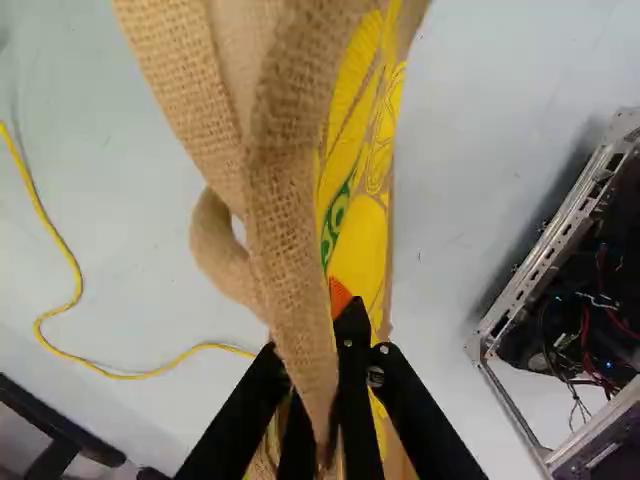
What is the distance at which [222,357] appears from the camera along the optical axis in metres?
0.670

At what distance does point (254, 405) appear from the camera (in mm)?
99

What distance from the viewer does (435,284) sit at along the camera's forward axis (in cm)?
57.7

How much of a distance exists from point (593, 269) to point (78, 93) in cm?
97.9

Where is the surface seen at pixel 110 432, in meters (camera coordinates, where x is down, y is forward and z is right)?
(0.668, 0.842, -0.804)

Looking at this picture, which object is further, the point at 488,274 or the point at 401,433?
the point at 488,274

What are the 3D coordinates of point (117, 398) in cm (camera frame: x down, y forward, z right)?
(48.2, 75.6, -68.9)

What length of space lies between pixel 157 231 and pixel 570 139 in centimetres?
85.4

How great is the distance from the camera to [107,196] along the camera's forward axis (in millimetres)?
485

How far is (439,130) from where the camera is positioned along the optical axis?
1.435ft

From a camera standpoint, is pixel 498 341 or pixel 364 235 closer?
pixel 364 235

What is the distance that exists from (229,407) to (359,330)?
0.078 m

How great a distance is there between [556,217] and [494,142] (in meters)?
0.185

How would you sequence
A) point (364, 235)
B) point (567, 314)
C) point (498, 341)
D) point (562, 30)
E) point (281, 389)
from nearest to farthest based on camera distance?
point (281, 389), point (364, 235), point (562, 30), point (567, 314), point (498, 341)

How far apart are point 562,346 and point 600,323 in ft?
0.249

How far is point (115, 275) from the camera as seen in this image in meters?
0.566

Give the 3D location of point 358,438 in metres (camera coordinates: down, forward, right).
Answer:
(0.069, 0.087, 0.011)

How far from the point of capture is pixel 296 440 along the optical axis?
8.6 cm

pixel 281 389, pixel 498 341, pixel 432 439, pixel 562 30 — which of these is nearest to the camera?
pixel 432 439

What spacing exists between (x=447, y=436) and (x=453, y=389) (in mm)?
799

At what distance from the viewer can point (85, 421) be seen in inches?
32.27

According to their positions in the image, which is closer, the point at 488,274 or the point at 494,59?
the point at 494,59

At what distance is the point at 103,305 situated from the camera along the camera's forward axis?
60.3 cm
